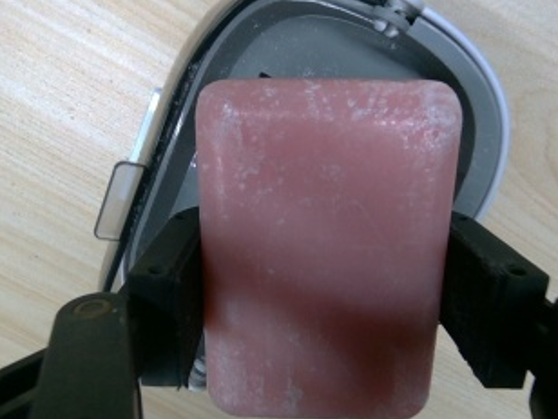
- Distance of the point at (20, 262) relative to the point at (69, 31)? In cm, please.
- 10.4 cm
- Locate a pink soap bar with one point.
- (325, 245)
- What's the distance from my viewpoint to the grey oval soap dish located at (479, 109)? In cm, please.
- 12.3 cm
